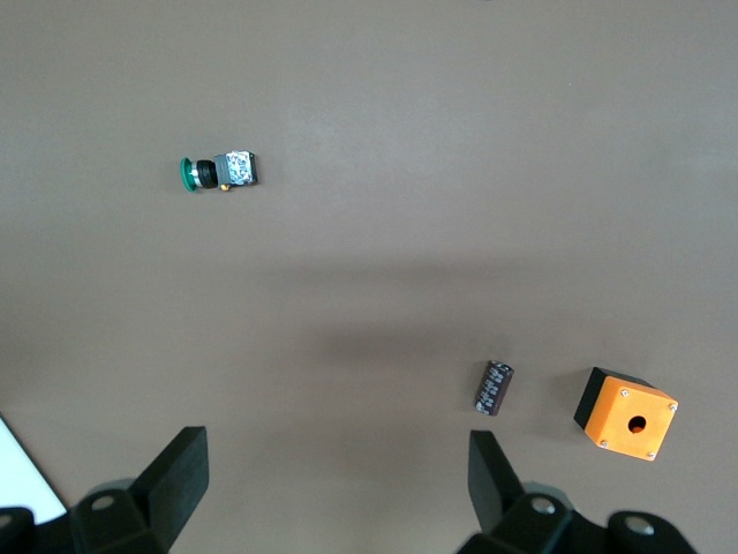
does the small dark cylinder near (495, 386) sit further than 20 cm away from the lens
Reply YES or NO. YES
Camera-to-green-capped button near (216, 172) range in cm? Number only. 49.9
Estimate the distance that separates the green-capped button near (216, 172) and the spot at (562, 156). In cm, please. Number only. 39.6
I need to know: is the orange box near (627, 414) over 100 cm from the camera? Reply YES or NO. NO
Camera-to-spot at (460, 315) range in cm? Number only. 54.9
